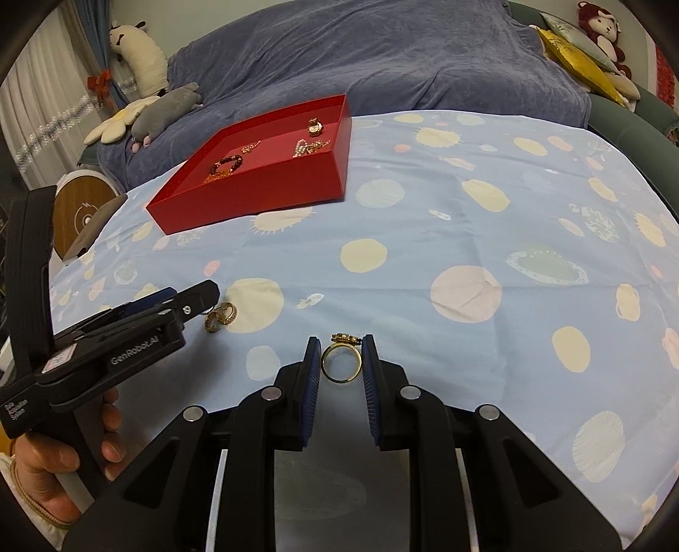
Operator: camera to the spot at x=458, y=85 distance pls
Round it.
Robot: Depth: 61 centimeters.
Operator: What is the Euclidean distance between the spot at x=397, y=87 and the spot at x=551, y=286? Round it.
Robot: Just about 79 centimeters.
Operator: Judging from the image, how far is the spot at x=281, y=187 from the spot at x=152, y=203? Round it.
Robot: approx 18 centimeters
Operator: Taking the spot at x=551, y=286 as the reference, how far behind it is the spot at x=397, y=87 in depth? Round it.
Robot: By about 51 centimeters.
